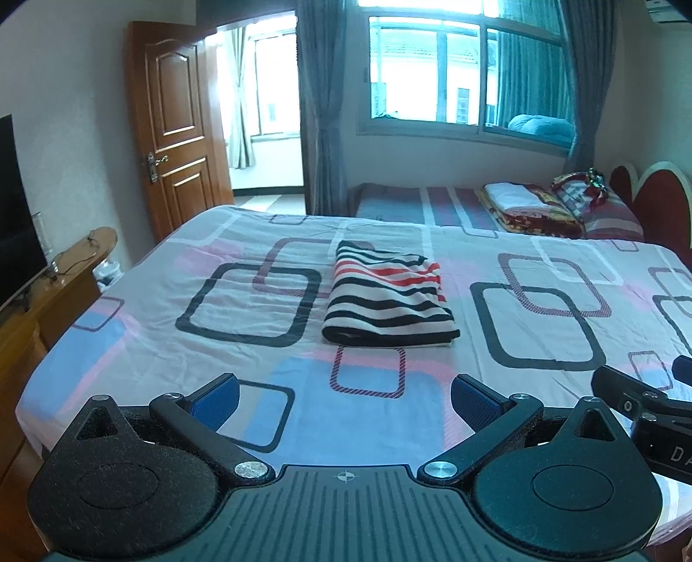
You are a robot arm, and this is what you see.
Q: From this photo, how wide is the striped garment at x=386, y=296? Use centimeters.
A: I'd say 21.3cm.
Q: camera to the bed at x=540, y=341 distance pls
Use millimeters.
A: Looks like 507mm.
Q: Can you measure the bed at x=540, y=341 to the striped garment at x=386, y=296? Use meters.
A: I'd say 0.294m.
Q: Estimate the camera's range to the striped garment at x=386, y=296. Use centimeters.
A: Roughly 55.2cm from the viewpoint.
